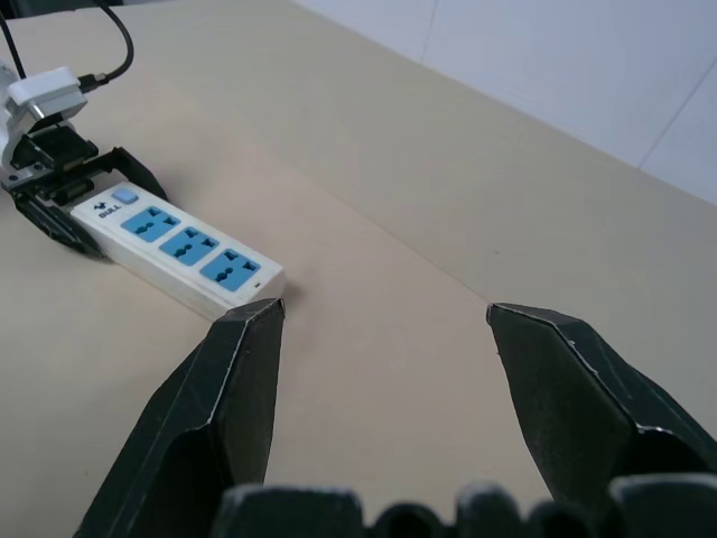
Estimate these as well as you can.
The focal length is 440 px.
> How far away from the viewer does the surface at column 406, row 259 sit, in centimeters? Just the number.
42.0
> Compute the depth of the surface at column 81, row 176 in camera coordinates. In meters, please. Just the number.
0.373
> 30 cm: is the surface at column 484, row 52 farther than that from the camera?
Yep.
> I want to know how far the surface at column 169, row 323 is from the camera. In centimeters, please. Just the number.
33.2
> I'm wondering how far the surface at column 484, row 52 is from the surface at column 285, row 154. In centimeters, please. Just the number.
39.1
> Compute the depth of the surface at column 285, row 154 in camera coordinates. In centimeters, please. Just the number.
51.1
